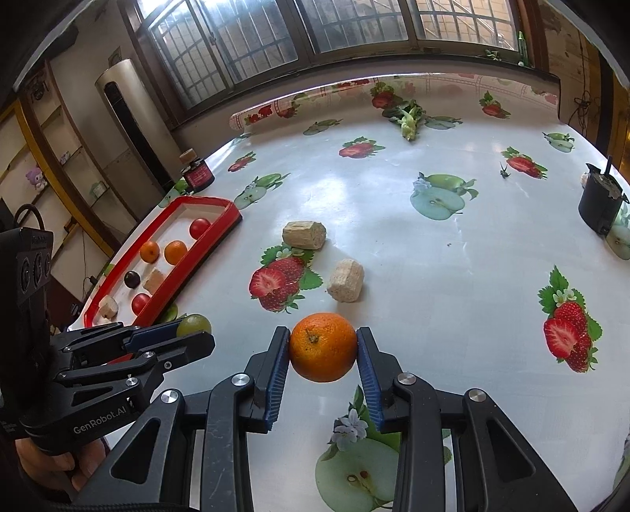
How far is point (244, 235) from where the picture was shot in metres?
0.289

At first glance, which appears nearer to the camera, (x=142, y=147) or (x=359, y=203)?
(x=359, y=203)

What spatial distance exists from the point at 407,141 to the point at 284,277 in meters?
0.294

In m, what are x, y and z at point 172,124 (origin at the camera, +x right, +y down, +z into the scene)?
(-1.329, -1.309, 1.568)

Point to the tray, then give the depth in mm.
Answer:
(220, 232), 286 mm

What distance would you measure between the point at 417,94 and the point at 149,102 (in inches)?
79.65

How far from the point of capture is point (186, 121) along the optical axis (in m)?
1.521

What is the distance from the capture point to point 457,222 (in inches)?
8.10

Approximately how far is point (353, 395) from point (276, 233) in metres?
0.191

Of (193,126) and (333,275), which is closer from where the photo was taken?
(333,275)

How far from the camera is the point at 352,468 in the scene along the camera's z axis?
11.2 cm

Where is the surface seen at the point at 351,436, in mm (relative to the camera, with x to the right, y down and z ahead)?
(19, 104, 126)

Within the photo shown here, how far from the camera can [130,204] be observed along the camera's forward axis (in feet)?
5.125

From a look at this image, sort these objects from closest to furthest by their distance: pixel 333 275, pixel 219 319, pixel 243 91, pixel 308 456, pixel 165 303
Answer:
pixel 308 456, pixel 333 275, pixel 219 319, pixel 165 303, pixel 243 91

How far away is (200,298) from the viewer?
0.797ft

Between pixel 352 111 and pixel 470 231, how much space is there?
0.456 metres

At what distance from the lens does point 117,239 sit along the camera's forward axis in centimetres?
152.9

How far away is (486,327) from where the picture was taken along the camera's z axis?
0.462 feet
